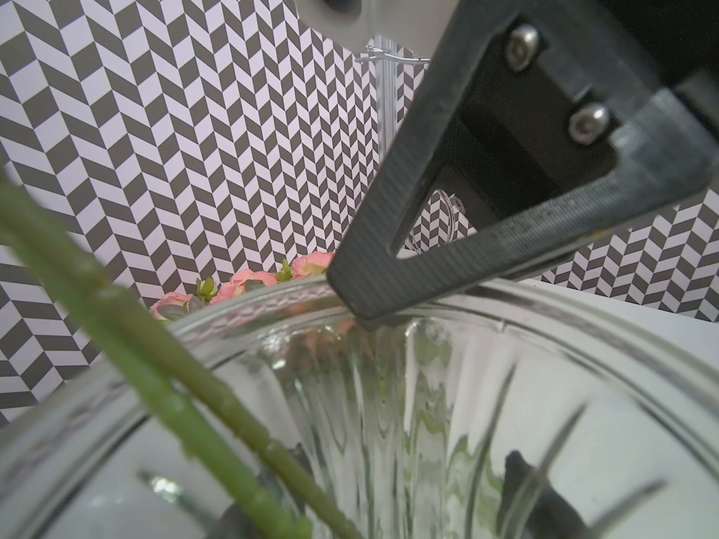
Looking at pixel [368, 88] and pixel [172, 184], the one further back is pixel [368, 88].
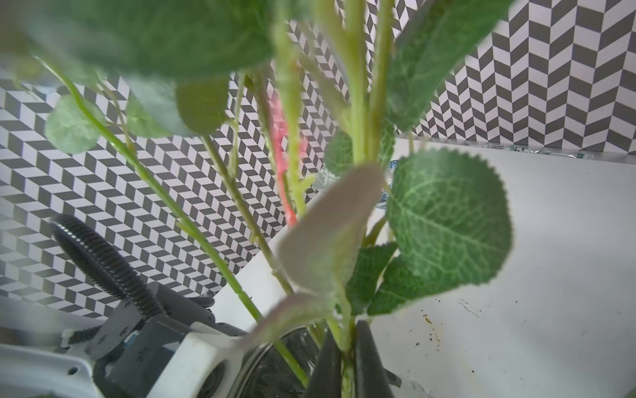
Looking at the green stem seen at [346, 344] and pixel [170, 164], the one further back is pixel [170, 164].
